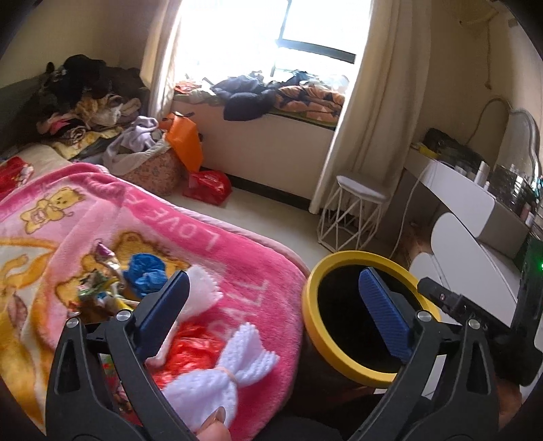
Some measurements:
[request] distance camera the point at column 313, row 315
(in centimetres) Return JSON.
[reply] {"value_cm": 24.2}
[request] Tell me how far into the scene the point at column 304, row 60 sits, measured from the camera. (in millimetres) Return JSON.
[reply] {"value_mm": 1657}
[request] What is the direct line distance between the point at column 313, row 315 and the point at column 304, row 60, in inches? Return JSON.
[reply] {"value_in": 87.3}
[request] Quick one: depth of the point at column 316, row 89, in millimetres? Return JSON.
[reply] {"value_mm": 1212}
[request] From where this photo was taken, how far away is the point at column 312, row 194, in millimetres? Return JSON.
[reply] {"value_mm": 1533}
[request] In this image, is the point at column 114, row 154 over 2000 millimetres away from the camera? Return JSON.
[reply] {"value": false}
